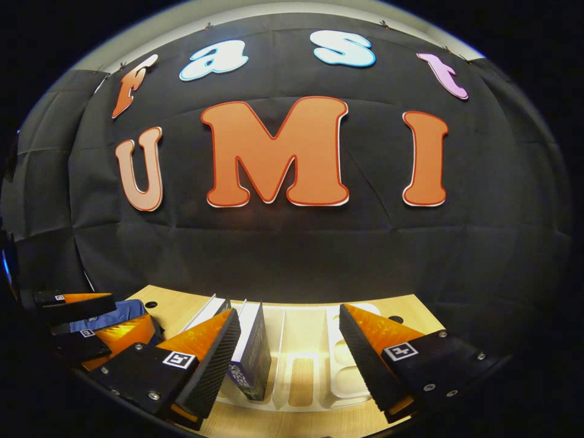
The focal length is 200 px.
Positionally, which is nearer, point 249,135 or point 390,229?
point 249,135

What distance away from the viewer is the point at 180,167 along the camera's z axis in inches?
18.41

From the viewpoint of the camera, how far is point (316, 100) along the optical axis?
39.2 centimetres

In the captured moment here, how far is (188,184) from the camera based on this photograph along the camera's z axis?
0.485m

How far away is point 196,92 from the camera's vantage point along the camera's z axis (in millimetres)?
397

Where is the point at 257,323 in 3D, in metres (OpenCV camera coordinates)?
(-0.052, 0.189, 0.268)

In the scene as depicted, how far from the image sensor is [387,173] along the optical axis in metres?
0.448

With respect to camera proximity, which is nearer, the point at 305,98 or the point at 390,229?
the point at 305,98

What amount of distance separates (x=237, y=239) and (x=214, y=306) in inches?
10.67

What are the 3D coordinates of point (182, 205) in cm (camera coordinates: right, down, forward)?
(-31.7, -4.8, 50.8)

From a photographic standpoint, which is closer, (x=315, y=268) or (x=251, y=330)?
(x=251, y=330)

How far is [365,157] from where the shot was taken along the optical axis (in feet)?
1.439

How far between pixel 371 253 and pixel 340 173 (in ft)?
0.899

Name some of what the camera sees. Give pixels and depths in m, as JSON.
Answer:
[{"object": "dark book", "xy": [254, 353], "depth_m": 0.222}]

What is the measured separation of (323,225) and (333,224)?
2.4cm

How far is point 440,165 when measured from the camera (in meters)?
0.426

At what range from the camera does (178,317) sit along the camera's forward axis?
493 mm

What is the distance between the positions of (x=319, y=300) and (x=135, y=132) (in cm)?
90.9
